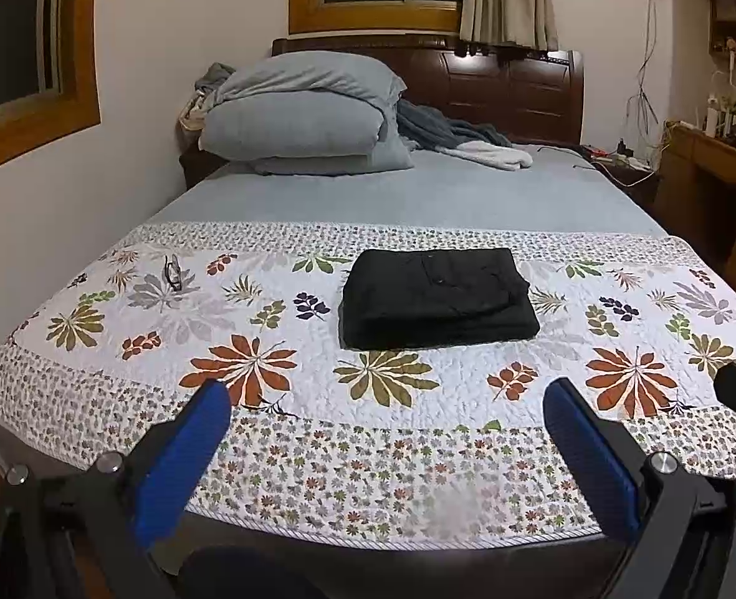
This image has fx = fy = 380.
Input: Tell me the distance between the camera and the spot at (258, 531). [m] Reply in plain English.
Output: The spot at (258, 531) sits about 0.37 metres away.
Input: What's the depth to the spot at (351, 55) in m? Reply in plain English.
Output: Estimated at 1.31 metres.
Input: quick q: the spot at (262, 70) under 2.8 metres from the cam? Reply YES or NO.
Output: YES.
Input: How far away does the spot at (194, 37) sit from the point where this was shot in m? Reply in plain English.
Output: Close to 1.76 metres.
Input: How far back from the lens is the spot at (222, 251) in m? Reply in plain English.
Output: Somewhere near 0.89 metres.
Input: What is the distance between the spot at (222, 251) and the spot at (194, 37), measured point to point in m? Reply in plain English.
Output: About 1.84 metres, straight-line.
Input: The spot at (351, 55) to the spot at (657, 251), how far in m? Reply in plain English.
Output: I'd say 1.31 metres.
